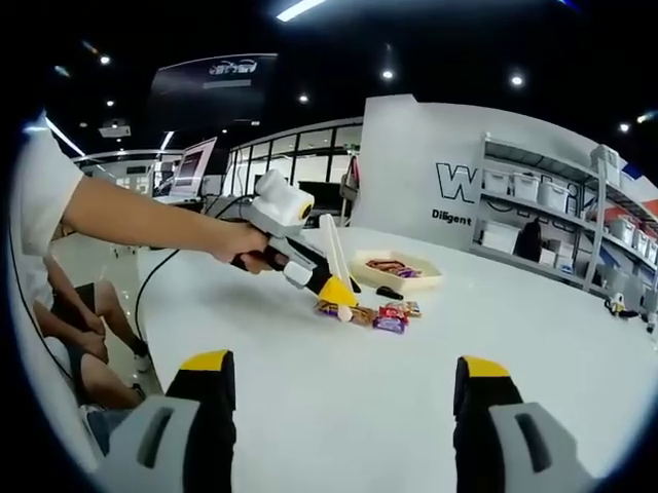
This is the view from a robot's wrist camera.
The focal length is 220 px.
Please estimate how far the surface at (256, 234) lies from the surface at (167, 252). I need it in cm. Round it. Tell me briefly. Around 40 centimetres.
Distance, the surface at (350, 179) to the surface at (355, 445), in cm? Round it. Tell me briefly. About 276 centimetres, straight-line.
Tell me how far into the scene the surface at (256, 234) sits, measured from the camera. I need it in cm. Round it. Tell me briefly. Maybe 26 centimetres.
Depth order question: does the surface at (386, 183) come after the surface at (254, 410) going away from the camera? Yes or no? yes
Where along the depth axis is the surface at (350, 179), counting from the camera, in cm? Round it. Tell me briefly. 262 centimetres, roughly.
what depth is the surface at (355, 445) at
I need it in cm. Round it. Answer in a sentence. It's roughly 11 centimetres from the lens.
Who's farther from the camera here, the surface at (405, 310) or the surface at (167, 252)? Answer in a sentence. The surface at (167, 252) is further.
